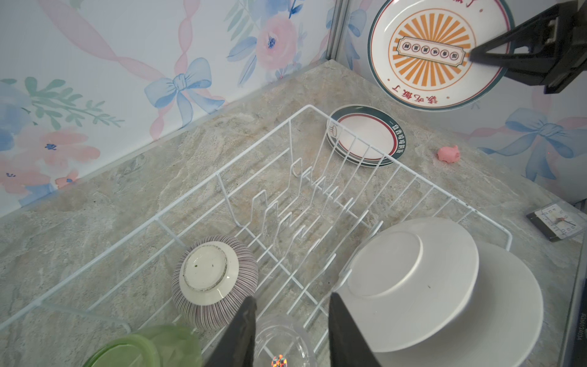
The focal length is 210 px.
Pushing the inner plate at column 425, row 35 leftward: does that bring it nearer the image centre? Yes.
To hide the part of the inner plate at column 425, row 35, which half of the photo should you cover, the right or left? Right.
